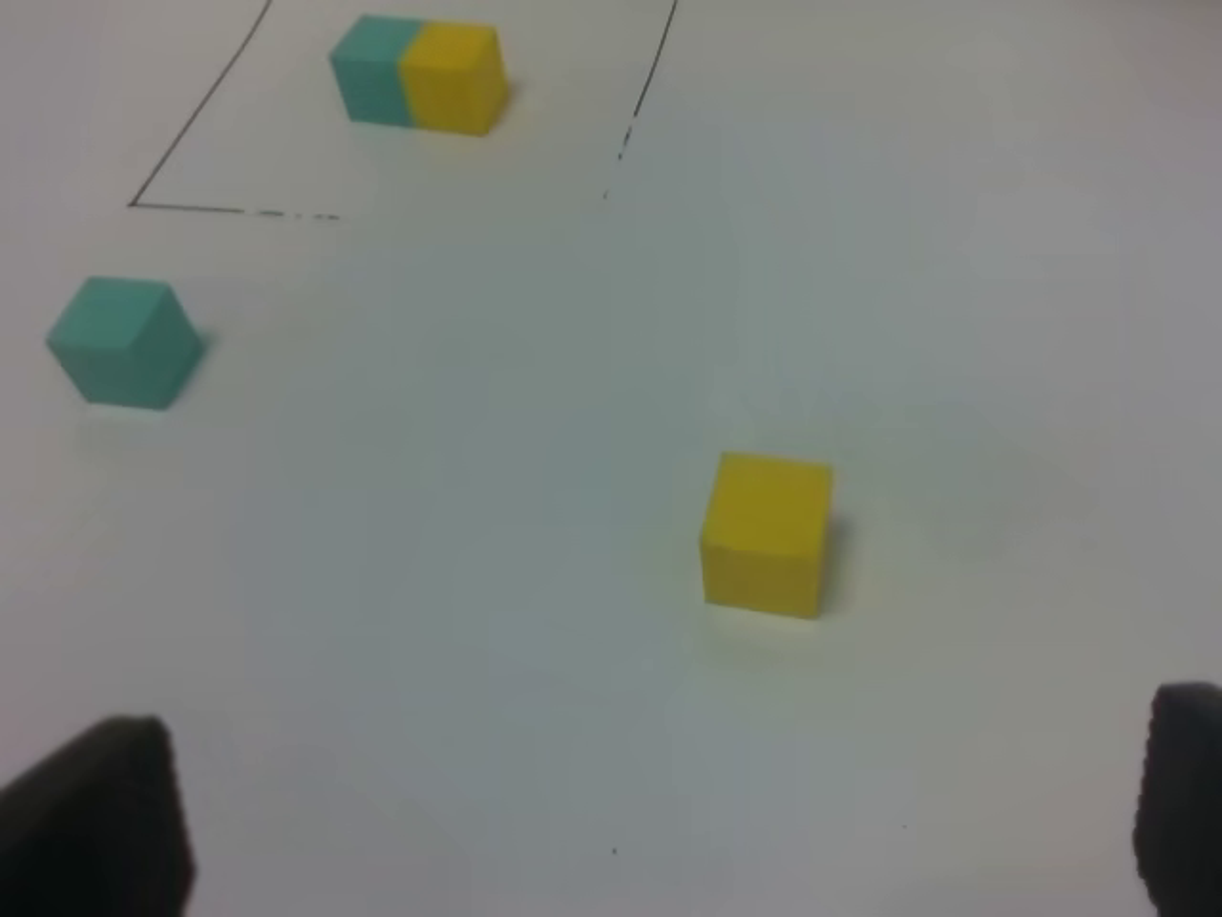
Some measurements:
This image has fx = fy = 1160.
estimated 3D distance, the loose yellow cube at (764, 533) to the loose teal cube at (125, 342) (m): 0.271
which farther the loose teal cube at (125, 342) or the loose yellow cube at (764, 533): loose teal cube
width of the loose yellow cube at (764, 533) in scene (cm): 4.0
